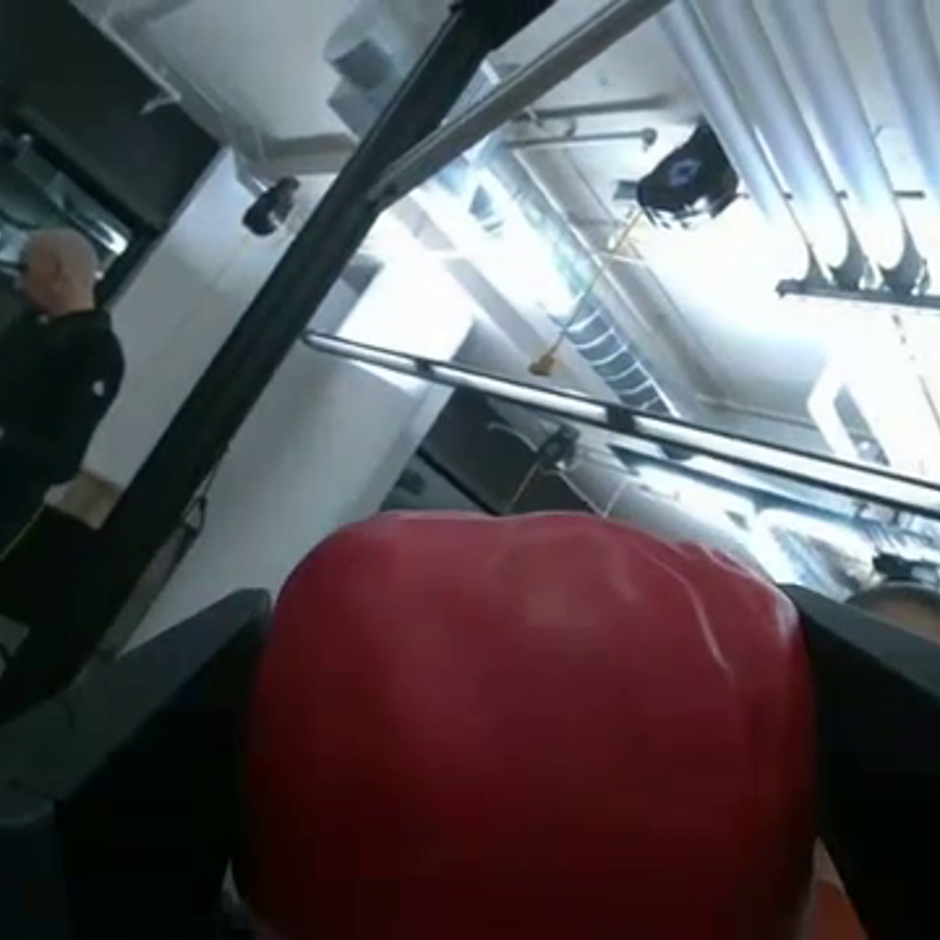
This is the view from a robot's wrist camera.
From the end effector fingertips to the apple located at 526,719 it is 29 millimeters.
